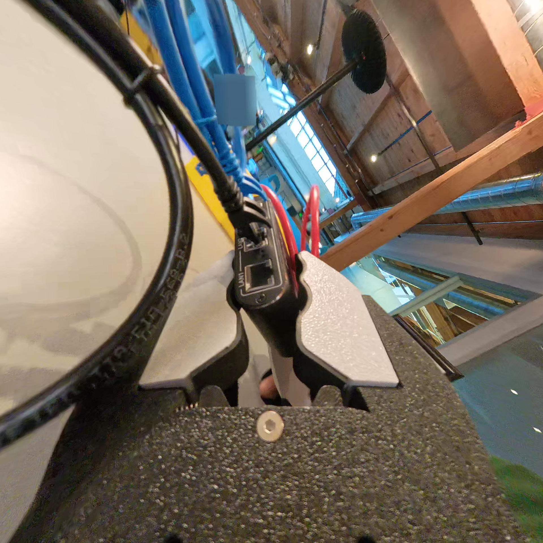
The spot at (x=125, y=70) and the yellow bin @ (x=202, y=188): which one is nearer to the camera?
The spot at (x=125, y=70)

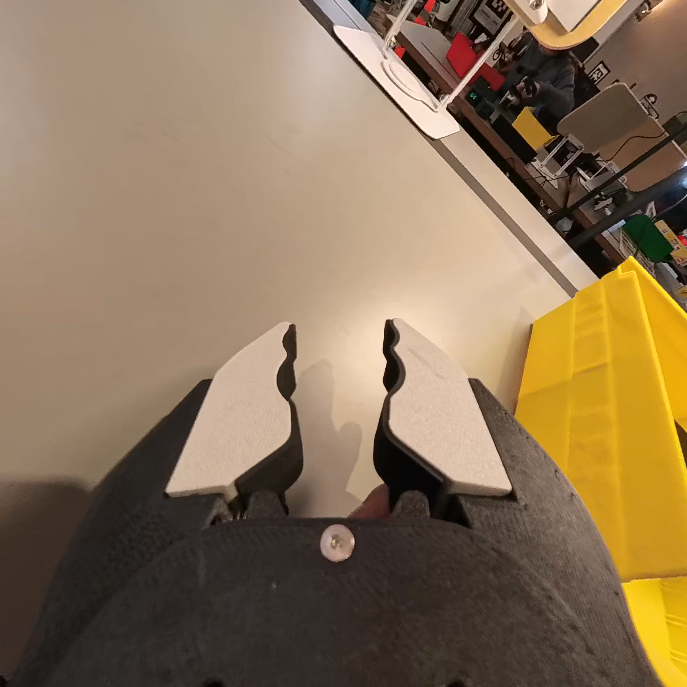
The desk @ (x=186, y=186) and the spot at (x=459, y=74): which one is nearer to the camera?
The desk @ (x=186, y=186)

